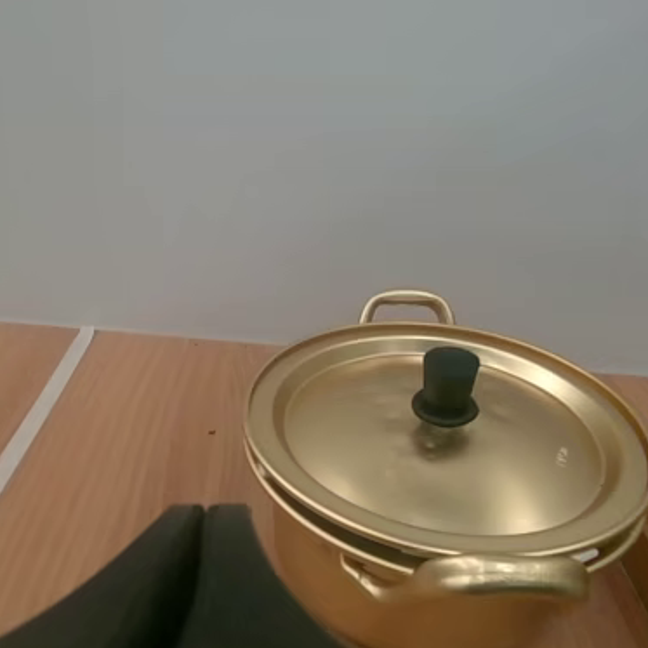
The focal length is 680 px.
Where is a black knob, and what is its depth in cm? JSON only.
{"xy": [447, 386], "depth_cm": 27.4}
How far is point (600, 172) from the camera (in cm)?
42.6
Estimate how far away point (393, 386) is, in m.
0.322
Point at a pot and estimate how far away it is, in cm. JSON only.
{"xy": [449, 563], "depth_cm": 20.4}
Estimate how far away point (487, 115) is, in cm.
41.2
